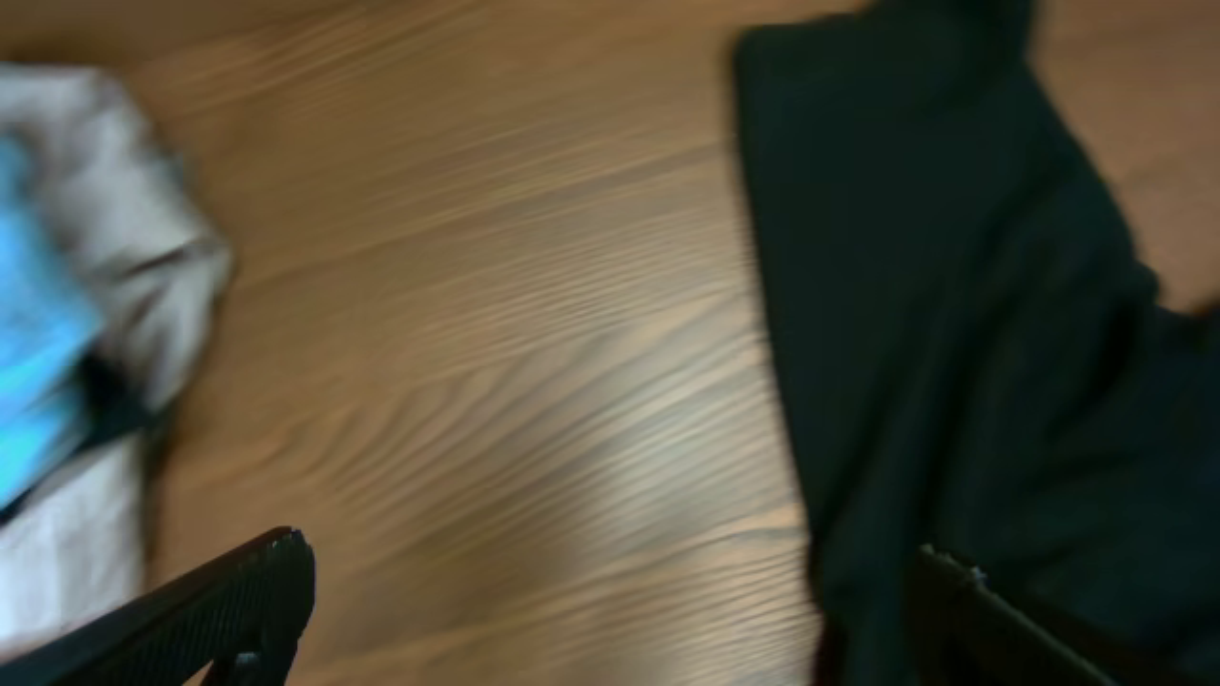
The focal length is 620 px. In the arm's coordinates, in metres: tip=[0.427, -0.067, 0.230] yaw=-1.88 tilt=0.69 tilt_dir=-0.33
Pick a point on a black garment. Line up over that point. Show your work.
Black garment: at (997, 383)
Going straight down, the gripper lands at: (602, 514)
Error right in the image ~ 0.222 m
Error up in the image ~ 0.072 m
Image right, in the arm's axes = (cos(yaw), sin(yaw)) = (cos(-1.88), sin(-1.88)) = (-0.304, -0.953)
Image up, in the arm's axes = (-sin(yaw), cos(yaw)) = (0.953, -0.304)
Move = error right * image right + error up * image up = 0.222 * (-0.304, -0.953) + 0.072 * (0.953, -0.304) = (0.001, -0.233) m
Target = tip + move = (0.427, -0.067) + (0.001, -0.233) = (0.428, -0.300) m
Length of the move = sqrt(0.001**2 + (-0.233)**2) = 0.233 m
Lined up before moving (within 0.02 m)? 0.233 >= 0.02, so no
